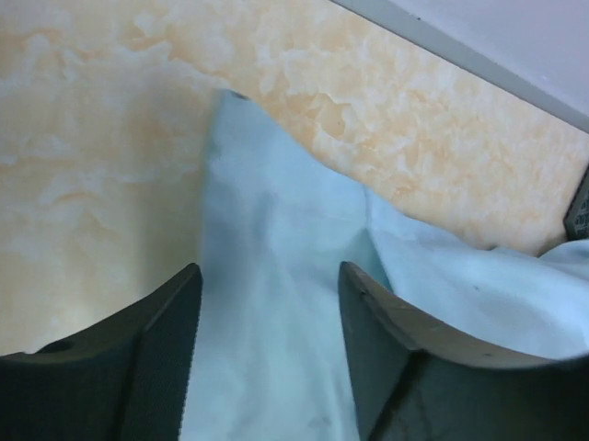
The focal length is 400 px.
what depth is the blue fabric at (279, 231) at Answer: Around 10 inches.
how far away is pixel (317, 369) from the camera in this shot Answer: Roughly 11 inches.
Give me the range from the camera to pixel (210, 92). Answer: Estimated at 9 inches.
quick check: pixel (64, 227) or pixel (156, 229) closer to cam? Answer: Should be pixel (64, 227).
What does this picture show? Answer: A pale blue cloth lies on a tan, marble-patterned surface, with two black gripper fingers in front of it.
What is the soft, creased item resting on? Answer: It is resting on a marbled surface.
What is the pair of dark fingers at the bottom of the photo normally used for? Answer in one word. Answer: Grasping
